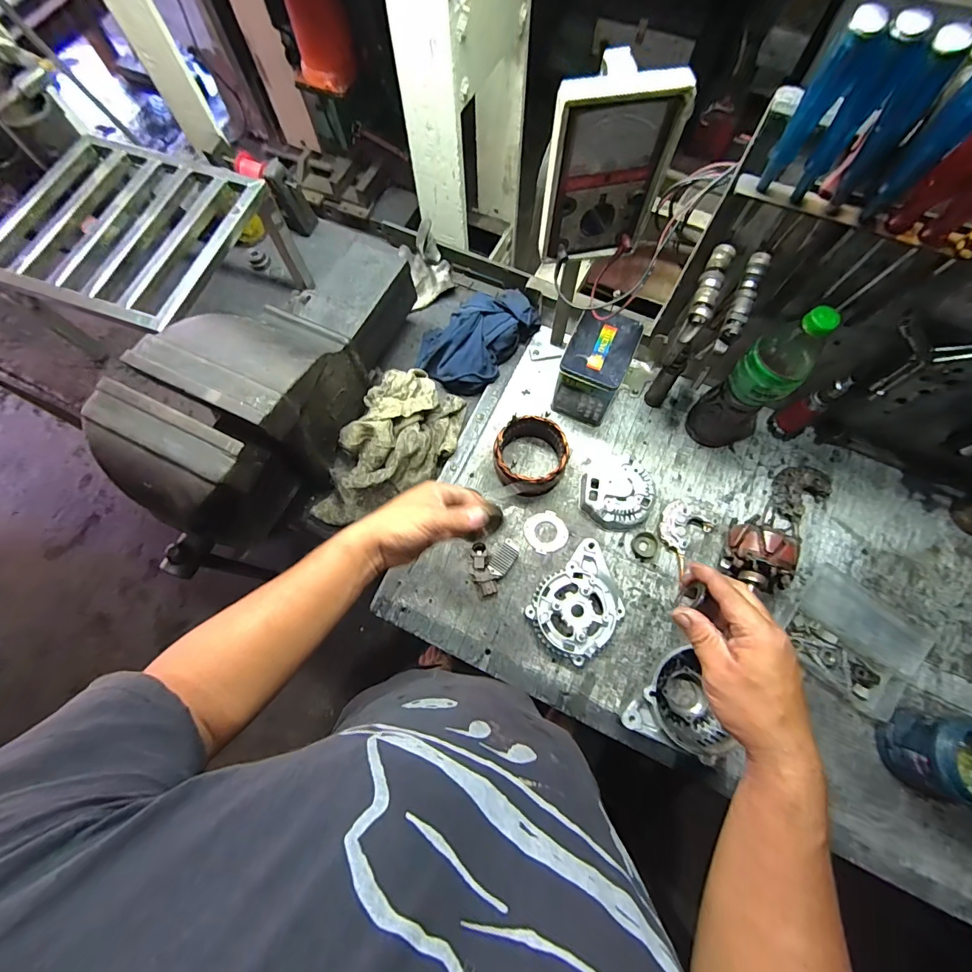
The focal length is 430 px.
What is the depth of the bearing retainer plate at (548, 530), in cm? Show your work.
Endpoints: (536, 513), (555, 552)
Actual span ~ 6.7 cm
Span in the image = sqrt((555 - 536)**2 + (552 - 513)**2) = 43 px
Distance = focal length * actual span / span in the image = 430 * 6.7 / 43 = 67.0 cm
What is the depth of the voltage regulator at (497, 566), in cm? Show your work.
Endpoints: (484, 541), (484, 598)
Actual span ~ 8.7 cm
Span in the image = 598 - 541 = 57 px
Distance = focal length * actual span / span in the image = 430 * 8.7 / 57 = 65.6 cm
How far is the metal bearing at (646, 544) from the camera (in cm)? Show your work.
Endpoints: (644, 531), (644, 562)
Actual span ~ 4.7 cm
Span in the image = 562 - 531 = 31 px
Distance = focal length * actual span / span in the image = 430 * 4.7 / 31 = 65.2 cm
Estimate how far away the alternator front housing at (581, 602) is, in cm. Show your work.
Endpoints: (610, 573), (542, 643)
Actual span ~ 14.0 cm
Span in the image = sqrt((610 - 542)**2 + (643 - 573)**2) = 98 px
Distance = focal length * actual span / span in the image = 430 * 14.0 / 98 = 61.4 cm
